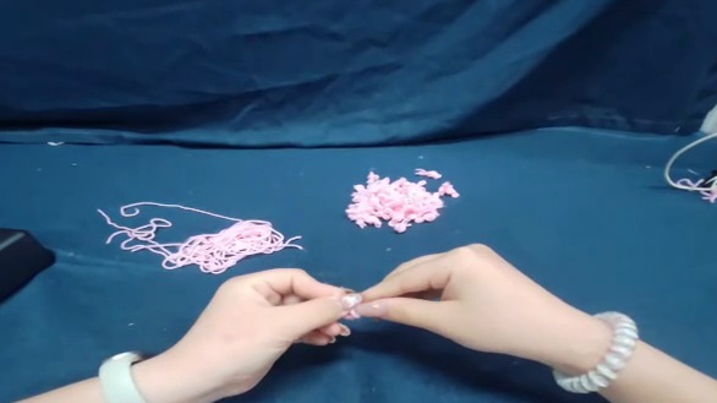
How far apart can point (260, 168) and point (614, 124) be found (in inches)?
23.28

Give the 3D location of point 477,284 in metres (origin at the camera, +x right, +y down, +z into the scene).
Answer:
(0.060, 0.056, 0.189)

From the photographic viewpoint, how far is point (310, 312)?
210mm

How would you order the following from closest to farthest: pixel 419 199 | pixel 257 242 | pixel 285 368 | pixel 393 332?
1. pixel 285 368
2. pixel 393 332
3. pixel 257 242
4. pixel 419 199

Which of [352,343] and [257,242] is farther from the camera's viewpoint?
[257,242]

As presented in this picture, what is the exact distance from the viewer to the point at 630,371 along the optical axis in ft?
0.547

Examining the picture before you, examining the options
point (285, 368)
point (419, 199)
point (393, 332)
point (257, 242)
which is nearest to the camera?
point (285, 368)

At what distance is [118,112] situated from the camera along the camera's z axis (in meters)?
0.747

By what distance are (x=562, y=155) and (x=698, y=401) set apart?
0.518 m

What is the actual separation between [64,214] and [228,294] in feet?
1.232

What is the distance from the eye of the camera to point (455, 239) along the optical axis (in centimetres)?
40.7

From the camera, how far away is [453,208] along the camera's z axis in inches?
18.10

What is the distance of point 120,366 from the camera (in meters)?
0.182

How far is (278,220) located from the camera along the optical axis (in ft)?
1.461

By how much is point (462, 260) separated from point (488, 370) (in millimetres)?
130

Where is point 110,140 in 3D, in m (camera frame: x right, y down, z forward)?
(-0.421, -0.132, 0.681)

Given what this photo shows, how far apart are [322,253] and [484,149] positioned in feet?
1.272

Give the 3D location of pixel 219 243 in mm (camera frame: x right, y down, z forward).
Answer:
(-143, 58, 388)

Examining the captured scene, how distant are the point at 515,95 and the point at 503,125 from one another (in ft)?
0.216

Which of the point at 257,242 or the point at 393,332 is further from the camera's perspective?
the point at 257,242

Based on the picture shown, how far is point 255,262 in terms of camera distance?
1.221 feet

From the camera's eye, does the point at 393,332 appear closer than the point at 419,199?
Yes

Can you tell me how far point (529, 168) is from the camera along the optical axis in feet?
1.858
